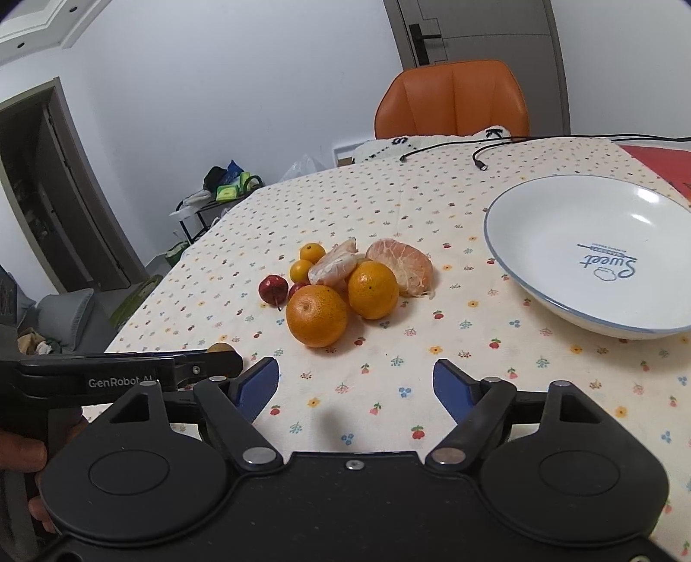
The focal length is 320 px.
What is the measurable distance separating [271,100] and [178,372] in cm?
188.0

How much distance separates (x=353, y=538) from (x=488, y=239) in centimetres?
20.0

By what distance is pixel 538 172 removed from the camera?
1.143ft

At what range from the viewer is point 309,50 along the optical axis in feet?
4.58

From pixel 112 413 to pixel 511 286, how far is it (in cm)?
23.9

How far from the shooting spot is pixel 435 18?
3.851 ft

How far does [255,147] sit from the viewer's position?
1807mm

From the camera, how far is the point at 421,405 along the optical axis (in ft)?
0.55

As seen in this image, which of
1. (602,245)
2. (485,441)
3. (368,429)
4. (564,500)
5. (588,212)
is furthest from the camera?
(588,212)

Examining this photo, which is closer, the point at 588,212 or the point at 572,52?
the point at 588,212

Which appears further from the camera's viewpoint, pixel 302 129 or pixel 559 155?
pixel 302 129

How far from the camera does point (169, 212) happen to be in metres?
2.21

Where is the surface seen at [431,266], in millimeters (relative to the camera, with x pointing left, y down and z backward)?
(-59, -15, -245)

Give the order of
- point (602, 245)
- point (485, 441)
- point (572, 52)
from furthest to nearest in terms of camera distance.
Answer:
1. point (572, 52)
2. point (602, 245)
3. point (485, 441)

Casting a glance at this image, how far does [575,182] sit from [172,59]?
7.511 ft

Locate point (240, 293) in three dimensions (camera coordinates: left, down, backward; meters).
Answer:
(0.116, 0.008, -0.313)

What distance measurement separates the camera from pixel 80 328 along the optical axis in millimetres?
1076

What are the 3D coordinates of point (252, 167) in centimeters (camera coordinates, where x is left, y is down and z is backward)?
(65.5, -75.4, -189.6)

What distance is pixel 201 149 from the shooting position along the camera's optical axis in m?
1.85

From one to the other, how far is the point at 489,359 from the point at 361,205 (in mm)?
280

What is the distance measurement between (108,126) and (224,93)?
1.19 metres

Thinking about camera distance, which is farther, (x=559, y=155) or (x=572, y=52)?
(x=572, y=52)

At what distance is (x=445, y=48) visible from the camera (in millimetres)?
1272
